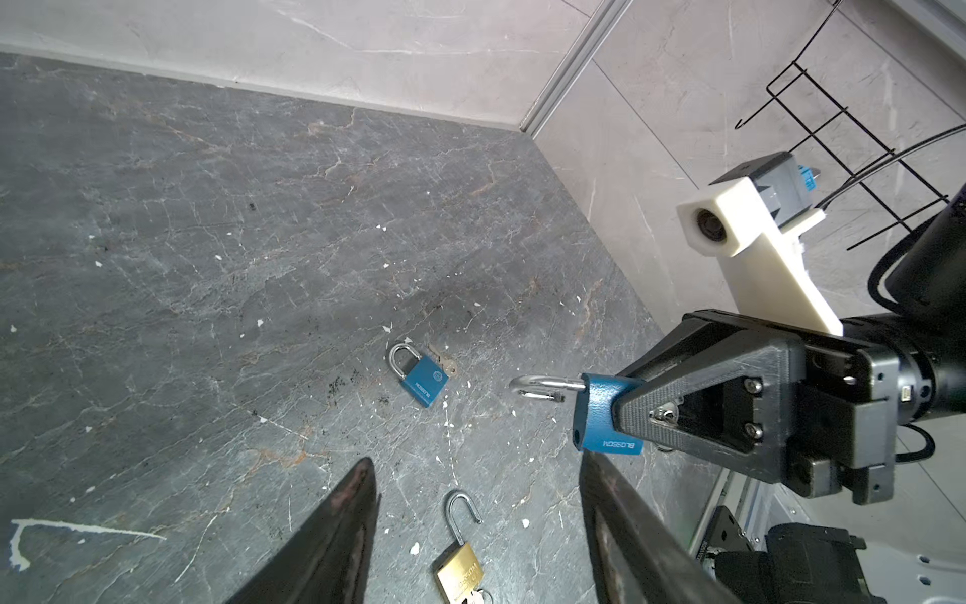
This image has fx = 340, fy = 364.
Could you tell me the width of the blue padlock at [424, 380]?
About 3.4 cm.
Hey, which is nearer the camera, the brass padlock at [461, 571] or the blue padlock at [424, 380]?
The brass padlock sits closer.
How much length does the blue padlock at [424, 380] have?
Roughly 6.5 cm at its longest.
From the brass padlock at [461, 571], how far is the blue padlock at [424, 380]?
approx 14.6 cm
